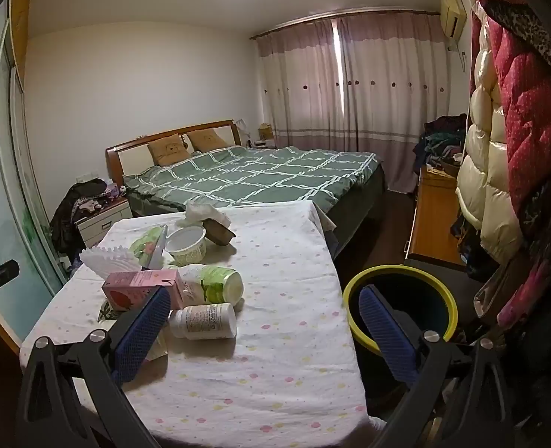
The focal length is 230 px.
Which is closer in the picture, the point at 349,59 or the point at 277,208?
the point at 277,208

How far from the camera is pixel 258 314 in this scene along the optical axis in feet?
1.042

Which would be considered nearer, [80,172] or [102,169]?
[80,172]

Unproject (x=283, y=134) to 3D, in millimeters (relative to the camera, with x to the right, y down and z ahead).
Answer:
(144, -1460, 3552)

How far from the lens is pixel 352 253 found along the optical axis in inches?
72.28

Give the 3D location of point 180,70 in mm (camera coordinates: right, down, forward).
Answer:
(-1251, -2090, 2388)

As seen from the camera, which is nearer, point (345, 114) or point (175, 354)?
point (175, 354)

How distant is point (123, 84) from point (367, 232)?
3174 mm

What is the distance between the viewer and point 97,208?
1670 mm

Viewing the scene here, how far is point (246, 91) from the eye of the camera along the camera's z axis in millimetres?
3375

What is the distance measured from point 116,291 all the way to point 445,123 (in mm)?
2902

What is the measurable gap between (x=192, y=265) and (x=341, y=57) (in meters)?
3.406

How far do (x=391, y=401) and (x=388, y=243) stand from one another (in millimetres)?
1668

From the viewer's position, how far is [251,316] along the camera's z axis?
1.035 feet

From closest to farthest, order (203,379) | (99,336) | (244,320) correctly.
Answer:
(99,336)
(203,379)
(244,320)

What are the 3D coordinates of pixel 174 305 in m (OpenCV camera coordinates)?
(-0.138, 0.113, 0.280)

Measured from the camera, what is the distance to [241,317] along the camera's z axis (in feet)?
1.030

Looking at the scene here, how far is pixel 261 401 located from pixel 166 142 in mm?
2788

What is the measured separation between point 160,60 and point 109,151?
54.27 inches

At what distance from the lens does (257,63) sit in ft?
10.752

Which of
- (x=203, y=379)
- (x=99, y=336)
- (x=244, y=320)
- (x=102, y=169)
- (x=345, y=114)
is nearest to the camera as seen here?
(x=99, y=336)

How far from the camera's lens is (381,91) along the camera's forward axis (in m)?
2.455

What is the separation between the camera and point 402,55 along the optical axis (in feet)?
6.642
